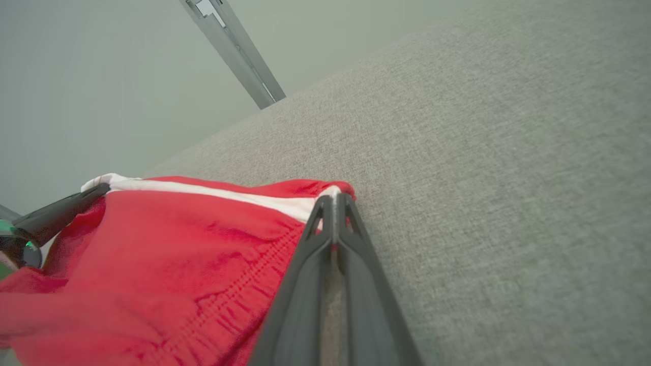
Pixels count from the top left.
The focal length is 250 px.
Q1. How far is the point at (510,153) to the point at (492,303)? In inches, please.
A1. 2.6 in

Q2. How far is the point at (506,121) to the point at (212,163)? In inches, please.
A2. 8.9 in

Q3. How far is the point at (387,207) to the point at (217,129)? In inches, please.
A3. 24.7 in

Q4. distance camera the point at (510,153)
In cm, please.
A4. 10.9 cm

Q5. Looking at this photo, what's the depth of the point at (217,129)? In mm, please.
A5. 644 mm

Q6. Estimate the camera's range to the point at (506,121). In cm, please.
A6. 12.2 cm

